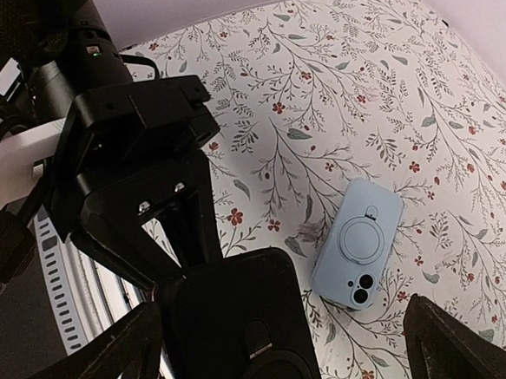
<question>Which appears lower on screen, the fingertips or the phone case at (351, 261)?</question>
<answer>The fingertips</answer>
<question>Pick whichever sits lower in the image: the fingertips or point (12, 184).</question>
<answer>The fingertips</answer>
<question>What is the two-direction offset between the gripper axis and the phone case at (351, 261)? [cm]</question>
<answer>Right 8.1cm, down 13.9cm</answer>
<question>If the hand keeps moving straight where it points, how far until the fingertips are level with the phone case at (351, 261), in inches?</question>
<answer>7.0in</answer>
